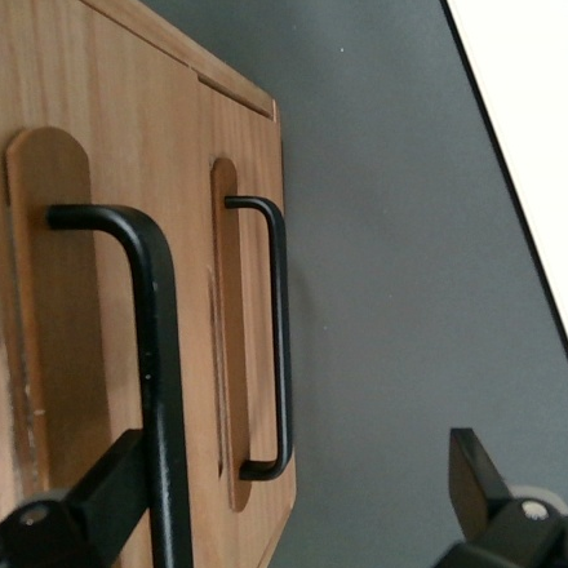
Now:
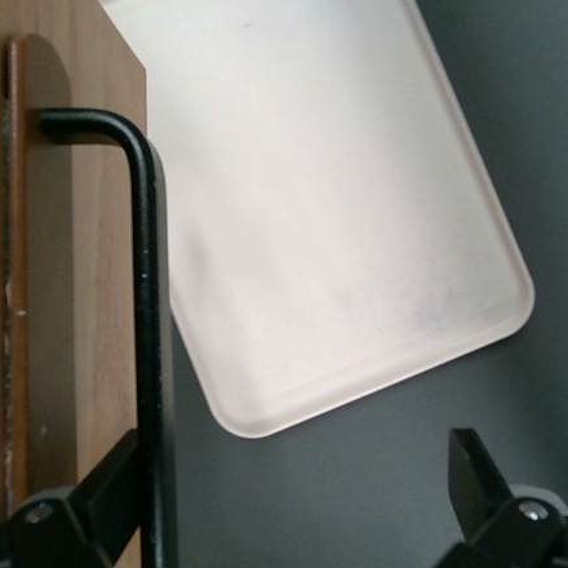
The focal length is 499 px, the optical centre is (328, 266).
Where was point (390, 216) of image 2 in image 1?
out of view
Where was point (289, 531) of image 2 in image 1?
out of view
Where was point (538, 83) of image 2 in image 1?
out of view
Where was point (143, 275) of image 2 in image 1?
moved
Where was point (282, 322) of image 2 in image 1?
out of view
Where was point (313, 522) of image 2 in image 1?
out of view
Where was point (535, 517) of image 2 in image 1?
on the gripper
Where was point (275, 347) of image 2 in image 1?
out of view
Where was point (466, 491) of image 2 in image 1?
on the gripper
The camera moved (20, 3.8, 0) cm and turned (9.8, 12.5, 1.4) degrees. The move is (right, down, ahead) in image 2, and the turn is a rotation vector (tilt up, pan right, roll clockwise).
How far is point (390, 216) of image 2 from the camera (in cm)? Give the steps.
Match in image 1: out of view, so can't triangulate
Depth ≈ 39.5 cm
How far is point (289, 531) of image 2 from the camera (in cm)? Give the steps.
Match in image 1: out of view, so can't triangulate
Depth ≈ 38.5 cm
